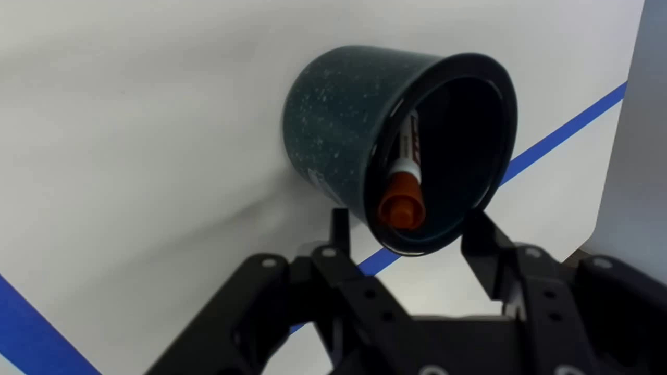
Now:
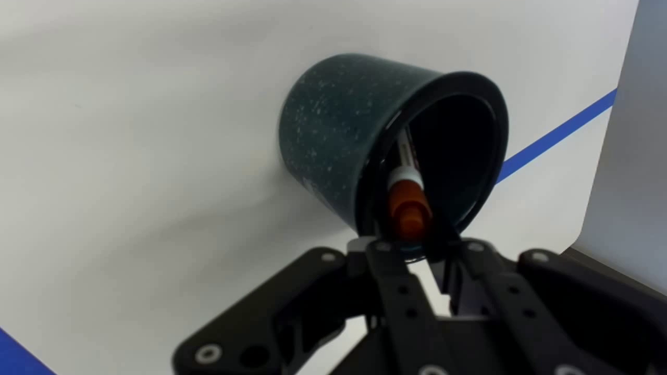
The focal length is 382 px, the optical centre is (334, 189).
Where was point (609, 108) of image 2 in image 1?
[620, 102]
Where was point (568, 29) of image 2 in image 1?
[575, 23]
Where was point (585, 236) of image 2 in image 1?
[596, 237]
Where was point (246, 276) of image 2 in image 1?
hidden
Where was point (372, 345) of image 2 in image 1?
on the gripper
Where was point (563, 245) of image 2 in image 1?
[575, 244]
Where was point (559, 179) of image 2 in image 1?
[570, 176]
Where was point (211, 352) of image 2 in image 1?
on the gripper
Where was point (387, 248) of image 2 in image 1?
on the gripper
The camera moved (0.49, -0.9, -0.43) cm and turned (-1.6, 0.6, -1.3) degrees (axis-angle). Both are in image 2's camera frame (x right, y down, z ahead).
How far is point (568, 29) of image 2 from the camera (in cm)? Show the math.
Same point in image 1: (575, 23)
Lens distortion: small
Without the rotation = (575, 23) rotated by (1.6, -0.6, 1.3) degrees = (576, 17)
Disparity in y = 17 − 29 = -12 px
Pixels from centre = 17 − 189 = -172 px
Depth = (focal length × move down − pixels from centre × move ahead) / disparity = (382 × (-0.9) − (-172) × (-0.43)) / (-12) = (-343.8 − 73.96) / (-12) = -417.76 / (-12) = 34.8 cm
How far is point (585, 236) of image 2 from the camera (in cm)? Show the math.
Same point in image 1: (596, 237)
Lens distortion: small
Without the rotation = (596, 237) rotated by (1.6, -0.6, 1.3) degrees = (588, 232)
Disparity in y = 232 − 236 = -4 px, too small to triangulate
Depth ≈ 124.3 cm
